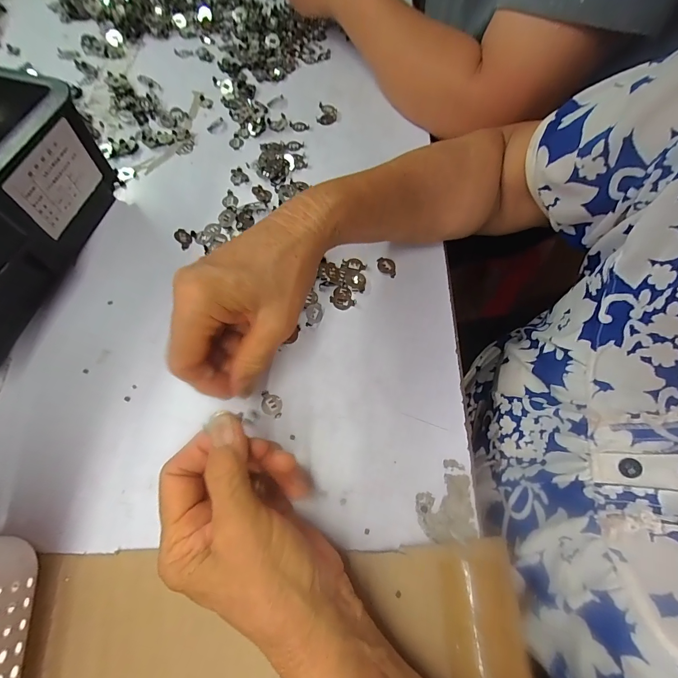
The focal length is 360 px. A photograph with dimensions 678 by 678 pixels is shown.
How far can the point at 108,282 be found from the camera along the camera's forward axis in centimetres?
32.5

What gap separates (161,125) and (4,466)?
0.367 m

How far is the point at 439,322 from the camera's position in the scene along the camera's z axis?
0.316 meters

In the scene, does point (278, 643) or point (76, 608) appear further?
point (76, 608)

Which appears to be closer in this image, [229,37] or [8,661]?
[8,661]

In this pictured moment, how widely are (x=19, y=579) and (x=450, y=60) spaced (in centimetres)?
53.1

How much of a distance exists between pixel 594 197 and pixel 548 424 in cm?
16.9

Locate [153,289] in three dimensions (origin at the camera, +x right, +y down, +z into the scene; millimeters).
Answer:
(-167, -45, 324)

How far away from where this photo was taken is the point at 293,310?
8.86 inches

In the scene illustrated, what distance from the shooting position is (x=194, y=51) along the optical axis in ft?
1.515

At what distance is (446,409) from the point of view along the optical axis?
0.925 ft

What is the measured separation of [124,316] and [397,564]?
292 millimetres

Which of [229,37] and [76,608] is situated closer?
[76,608]

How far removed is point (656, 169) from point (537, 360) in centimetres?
14.7

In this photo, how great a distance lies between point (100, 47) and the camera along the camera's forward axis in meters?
0.460

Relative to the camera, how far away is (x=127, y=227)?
351 millimetres

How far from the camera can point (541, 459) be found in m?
0.269

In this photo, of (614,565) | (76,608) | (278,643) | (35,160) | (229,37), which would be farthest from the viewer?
(229,37)

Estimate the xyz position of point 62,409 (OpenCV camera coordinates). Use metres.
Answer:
(-0.217, 0.055, 0.281)

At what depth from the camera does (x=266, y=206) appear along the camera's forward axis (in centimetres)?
35.9

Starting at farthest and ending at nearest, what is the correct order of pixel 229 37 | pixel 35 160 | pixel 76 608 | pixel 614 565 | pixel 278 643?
pixel 229 37 > pixel 35 160 > pixel 76 608 > pixel 614 565 > pixel 278 643

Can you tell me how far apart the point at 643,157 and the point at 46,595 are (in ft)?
1.540

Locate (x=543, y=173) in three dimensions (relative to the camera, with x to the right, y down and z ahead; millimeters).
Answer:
(157, -127, 274)
